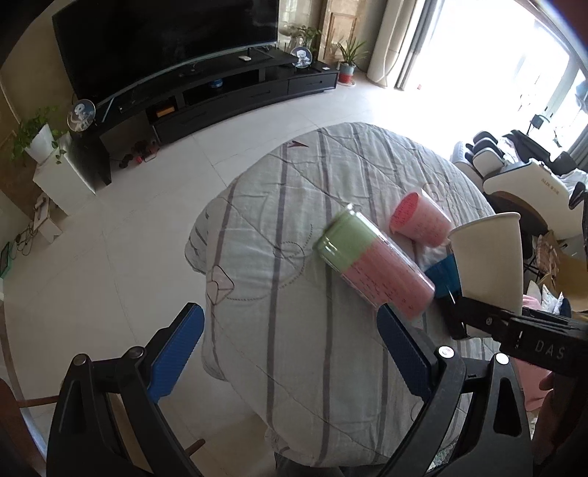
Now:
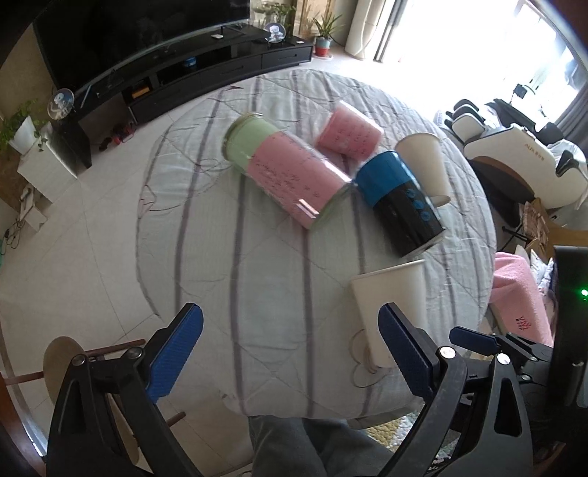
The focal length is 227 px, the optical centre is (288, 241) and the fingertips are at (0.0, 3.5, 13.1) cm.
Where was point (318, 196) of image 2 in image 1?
[412, 308]
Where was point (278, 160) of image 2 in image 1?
[380, 272]
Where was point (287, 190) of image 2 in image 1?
[385, 301]
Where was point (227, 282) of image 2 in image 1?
[320, 374]
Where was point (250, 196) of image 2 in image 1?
[337, 288]
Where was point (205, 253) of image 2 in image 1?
[298, 349]
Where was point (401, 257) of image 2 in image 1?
[454, 338]
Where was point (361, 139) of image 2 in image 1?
[434, 232]
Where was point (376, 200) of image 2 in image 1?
[443, 294]
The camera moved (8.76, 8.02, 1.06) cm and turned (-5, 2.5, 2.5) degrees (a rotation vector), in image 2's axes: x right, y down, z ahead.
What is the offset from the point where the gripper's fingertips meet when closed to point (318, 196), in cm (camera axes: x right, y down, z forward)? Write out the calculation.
Same point in image 1: (412, 308)
Lens distortion: too large to triangulate
Estimated depth ≈ 18.7 cm
Right of the camera = (x - centre x) * depth / focal length = (318 - 288) * 18.7 / 227 = 2.5 cm
Down from the camera = (y - centre y) * depth / focal length = (196 - 241) * 18.7 / 227 = -3.7 cm
Offset = (right, down, depth) - fingertips = (2.5, -3.7, 18.7) - (0.0, 3.5, 13.1) = (2.5, -7.2, 5.6) cm
Would closing now pinch that exact spot? no
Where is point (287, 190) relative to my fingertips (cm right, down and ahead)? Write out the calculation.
Same point in image 1: (385, 301)
Lens distortion: too large to triangulate
Estimated depth ≈ 19.8 cm
Right of the camera = (x - centre x) * depth / focal length = (287 - 288) * 19.8 / 227 = -0.1 cm
Down from the camera = (y - centre y) * depth / focal length = (190 - 241) * 19.8 / 227 = -4.4 cm
Offset = (right, down, depth) - fingertips = (-0.1, -4.4, 19.8) - (0.0, 3.5, 13.1) = (-0.1, -7.9, 6.7) cm
Would closing now pinch that exact spot? no
